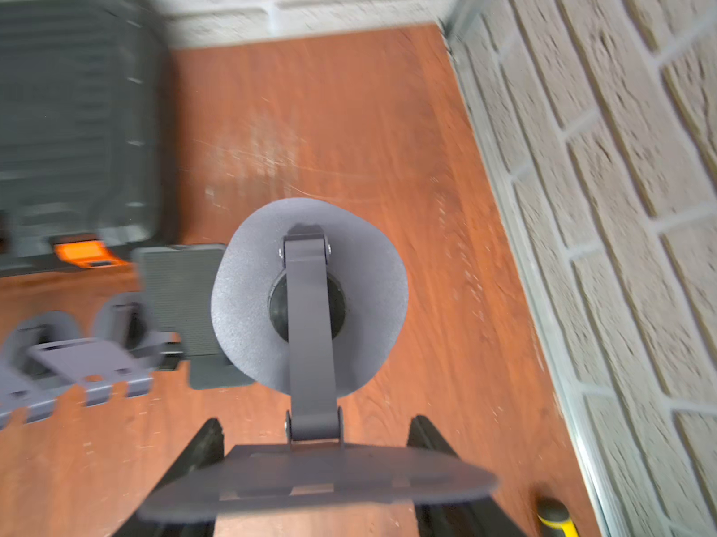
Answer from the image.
**Question:** Can you tell if the grey phone stand at pixel 369,288 is more than 8 cm away from the camera?
**Answer:** yes

**Question:** From the camera's viewpoint, is the spot at pixel 60,30 closer in than the spot at pixel 406,50?
**Answer:** yes

**Question:** Let me check the distance from the grey phone stand at pixel 369,288 to the spot at pixel 60,30.
**Answer:** 40.7 cm

**Question:** Measure the straight-line distance from the spot at pixel 474,226 to the spot at pixel 406,50.
**Answer:** 26.6 cm

**Question:** How far is the spot at pixel 11,111 from the spot at pixel 84,45?
**Answer:** 9.1 cm

**Question:** What distance is the spot at pixel 11,111 from the camera at?
**Answer:** 23.8 cm

**Question:** If I'm looking through this camera, how far away is the spot at pixel 474,226?
**Answer:** 40.6 cm

**Question:** What's the camera's distance to the spot at pixel 446,76?
**Answer:** 45.5 cm

